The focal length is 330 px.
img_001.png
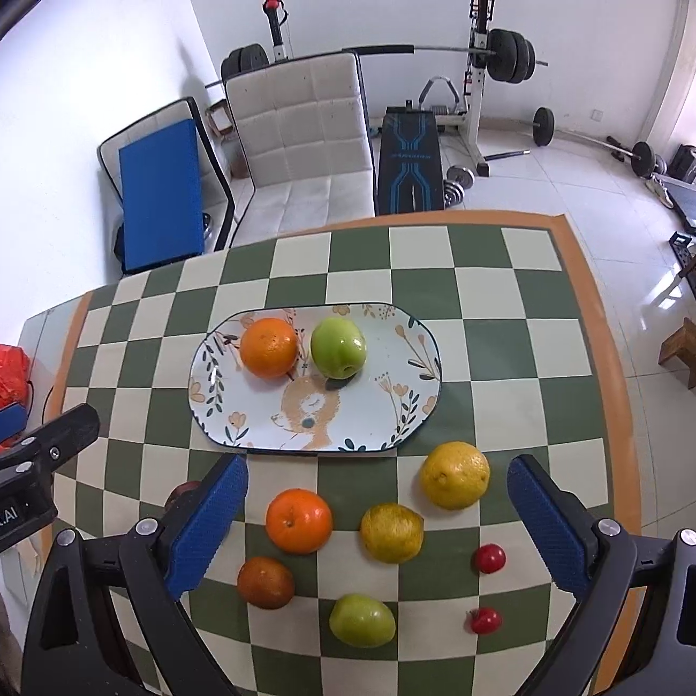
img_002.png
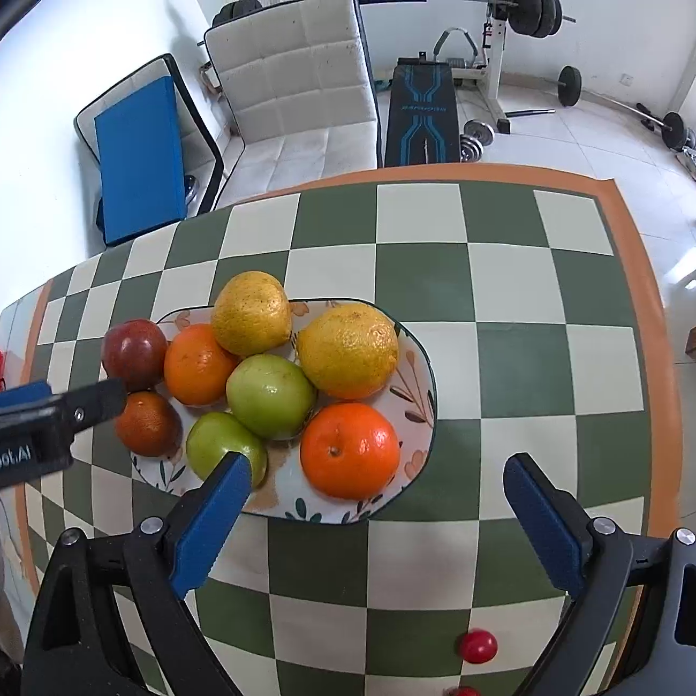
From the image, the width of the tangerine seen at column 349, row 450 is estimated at 2.3 inches.
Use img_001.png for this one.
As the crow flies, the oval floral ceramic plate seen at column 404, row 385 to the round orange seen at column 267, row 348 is 5.6 inches.
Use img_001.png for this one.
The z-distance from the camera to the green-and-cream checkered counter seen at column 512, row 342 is 13.9 inches.
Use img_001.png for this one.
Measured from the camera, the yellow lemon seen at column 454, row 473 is 9.8 inches away.
